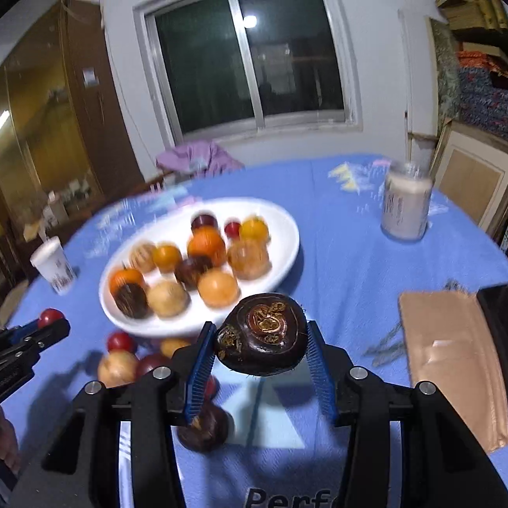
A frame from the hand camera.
Operator: What's the depth of the dark fruit in this frame? In m, please. Roughly is fine.
Robot: Roughly 0.10 metres from the viewpoint.
Operator: How wide is the dark fruit from the gripper's point of view? In m, please. Roughly is fine.
Robot: Just about 0.04 metres.
